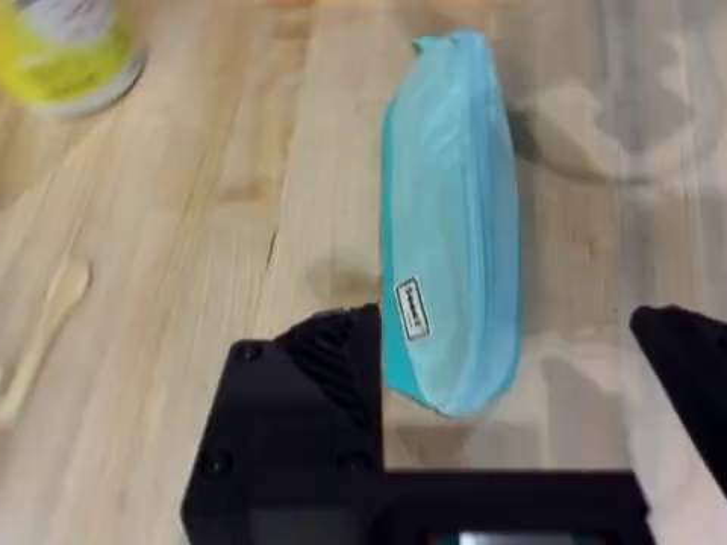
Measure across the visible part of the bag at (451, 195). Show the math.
True size ≈ 22.0 cm
Edge pixels: (451, 34), (451, 415)
Size in the image = 415 - 34 = 381 px
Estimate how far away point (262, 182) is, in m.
0.389
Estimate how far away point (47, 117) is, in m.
0.417
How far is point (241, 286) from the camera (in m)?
0.362
